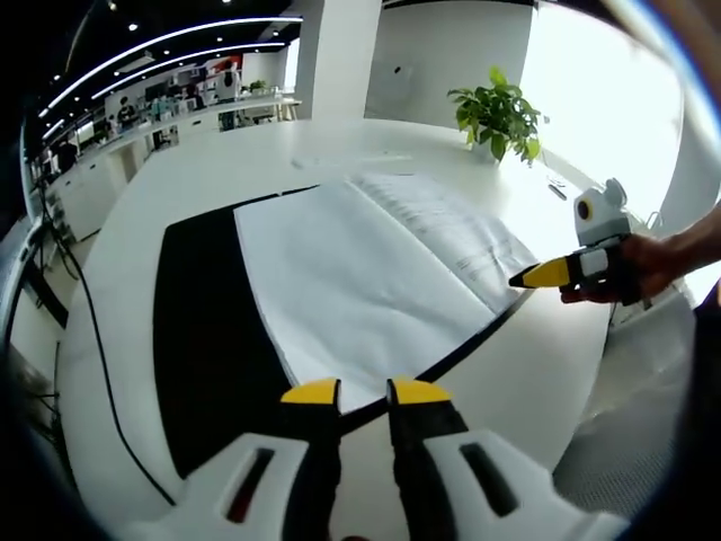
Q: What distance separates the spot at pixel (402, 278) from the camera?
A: Roughly 22.7 cm from the viewpoint.
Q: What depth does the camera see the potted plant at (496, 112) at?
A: It's 59.5 cm away.
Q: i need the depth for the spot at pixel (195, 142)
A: Maybe 61.0 cm.
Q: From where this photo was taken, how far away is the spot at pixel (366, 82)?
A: Roughly 228.5 cm.
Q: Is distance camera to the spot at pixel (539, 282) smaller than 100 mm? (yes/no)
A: No.
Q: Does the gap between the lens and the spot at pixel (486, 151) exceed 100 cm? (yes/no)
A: No.
